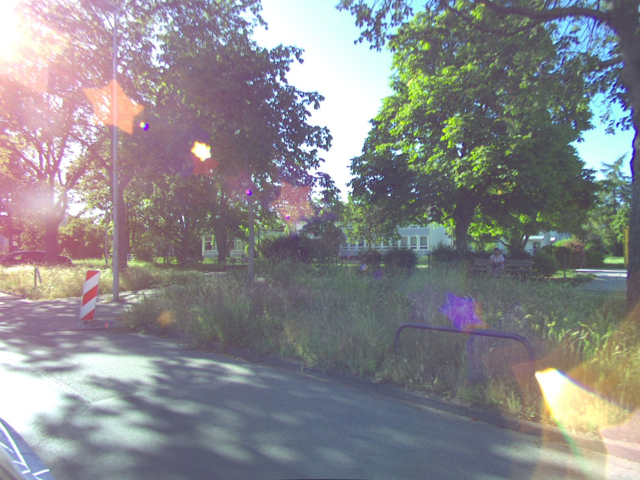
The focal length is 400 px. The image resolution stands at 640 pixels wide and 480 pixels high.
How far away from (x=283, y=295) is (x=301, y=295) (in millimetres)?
404

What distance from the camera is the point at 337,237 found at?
65.7ft

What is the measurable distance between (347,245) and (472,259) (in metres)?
7.20

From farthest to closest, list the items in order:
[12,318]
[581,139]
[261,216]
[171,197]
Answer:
1. [261,216]
2. [171,197]
3. [581,139]
4. [12,318]

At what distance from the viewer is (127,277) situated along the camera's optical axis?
14.6 m

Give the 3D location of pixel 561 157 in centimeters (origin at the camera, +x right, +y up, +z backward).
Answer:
(859, 287, -1404)

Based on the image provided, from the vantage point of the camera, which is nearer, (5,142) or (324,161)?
(324,161)

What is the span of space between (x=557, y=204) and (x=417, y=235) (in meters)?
54.2

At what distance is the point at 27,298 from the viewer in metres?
12.7

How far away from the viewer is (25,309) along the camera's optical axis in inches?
418

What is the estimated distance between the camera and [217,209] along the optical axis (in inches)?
1015

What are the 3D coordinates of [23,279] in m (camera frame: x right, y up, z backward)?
(-11.51, -1.51, -15.67)

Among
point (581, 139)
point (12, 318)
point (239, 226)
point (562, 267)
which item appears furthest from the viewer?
point (239, 226)

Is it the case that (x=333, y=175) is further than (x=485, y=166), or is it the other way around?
(x=485, y=166)

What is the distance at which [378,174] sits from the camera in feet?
51.8

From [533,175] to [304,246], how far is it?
37.4 ft

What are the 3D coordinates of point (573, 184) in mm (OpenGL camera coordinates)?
(9722, 2073, -15157)

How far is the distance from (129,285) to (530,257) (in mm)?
14472

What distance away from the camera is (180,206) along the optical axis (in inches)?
974

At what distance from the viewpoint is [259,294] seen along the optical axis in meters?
8.41

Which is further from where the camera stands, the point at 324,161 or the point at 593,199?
the point at 593,199

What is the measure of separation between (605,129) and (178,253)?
2797 centimetres

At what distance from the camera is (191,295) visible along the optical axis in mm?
9067
